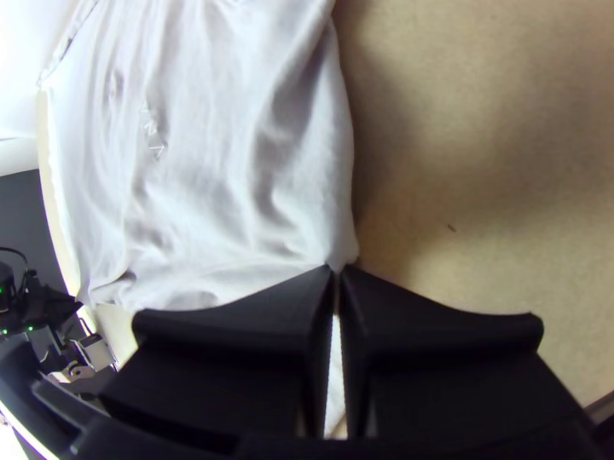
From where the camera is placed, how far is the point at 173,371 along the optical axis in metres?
0.04

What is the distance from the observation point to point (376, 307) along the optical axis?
0.06 metres

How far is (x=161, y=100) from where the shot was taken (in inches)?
6.07

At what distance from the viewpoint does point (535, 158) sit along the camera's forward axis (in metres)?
0.08

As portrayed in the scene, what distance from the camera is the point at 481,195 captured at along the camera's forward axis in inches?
3.61

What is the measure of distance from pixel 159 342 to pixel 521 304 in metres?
0.12

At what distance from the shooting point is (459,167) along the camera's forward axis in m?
0.09

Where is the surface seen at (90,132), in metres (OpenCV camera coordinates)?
(-0.223, -0.088, 0.225)

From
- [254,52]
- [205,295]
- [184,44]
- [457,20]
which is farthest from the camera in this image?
[205,295]

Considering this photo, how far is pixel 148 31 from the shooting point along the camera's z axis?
14.8 cm

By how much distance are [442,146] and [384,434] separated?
3.70 inches

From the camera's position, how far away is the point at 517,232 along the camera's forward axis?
88 millimetres

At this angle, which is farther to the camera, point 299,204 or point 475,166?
point 299,204

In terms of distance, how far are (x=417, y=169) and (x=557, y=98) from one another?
0.202 ft

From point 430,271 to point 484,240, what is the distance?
0.083 feet

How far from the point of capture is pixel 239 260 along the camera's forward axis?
150 millimetres

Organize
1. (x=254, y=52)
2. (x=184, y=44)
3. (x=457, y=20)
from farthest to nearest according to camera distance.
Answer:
(x=184, y=44) → (x=254, y=52) → (x=457, y=20)

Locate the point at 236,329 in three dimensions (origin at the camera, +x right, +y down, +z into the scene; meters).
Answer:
(-0.011, 0.015, 0.042)

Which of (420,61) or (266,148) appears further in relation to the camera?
(266,148)

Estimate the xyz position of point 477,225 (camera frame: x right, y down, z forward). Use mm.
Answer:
(63, 0, 95)

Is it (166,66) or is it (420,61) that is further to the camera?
(166,66)

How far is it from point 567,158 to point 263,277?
14.1cm

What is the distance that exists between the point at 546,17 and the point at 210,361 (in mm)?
139
